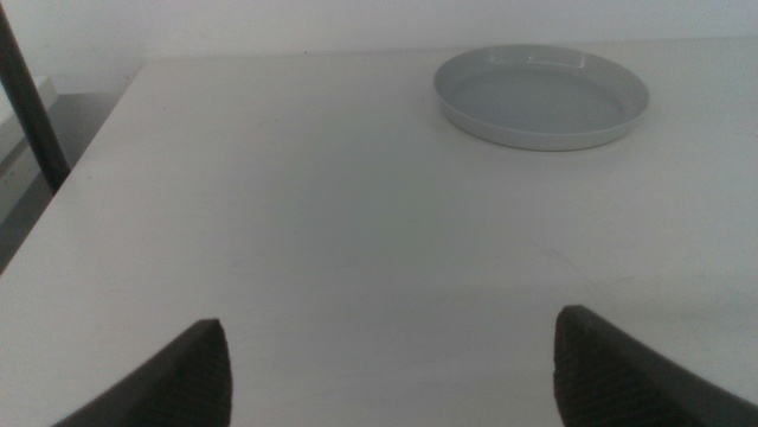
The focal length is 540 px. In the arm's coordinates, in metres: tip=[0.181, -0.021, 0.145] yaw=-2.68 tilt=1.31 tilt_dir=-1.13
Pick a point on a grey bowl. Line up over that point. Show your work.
Grey bowl: pixel (541, 96)
Spot straight below the gripper: below the image
Gap right in the image: about 0.155 m
Gap up in the image: about 0.388 m
Image right, in the arm's axes = (cos(yaw), sin(yaw)) = (cos(-2.68), sin(-2.68)) = (-0.895, -0.445)
Image up, in the arm's axes = (-sin(yaw), cos(yaw)) = (0.445, -0.895)
Move = gap right * image right + gap up * image up = 0.155 * (-0.895, -0.445) + 0.388 * (0.445, -0.895) = (0.034, -0.416) m
New position = tip + move = (0.181, -0.021) + (0.034, -0.416) = (0.215, -0.437) m
Distance to move = sqrt(0.034^2 + (-0.416)^2) = 0.417 m
Lined up before moving (within 0.02 m)? 0.417 >= 0.02, so no
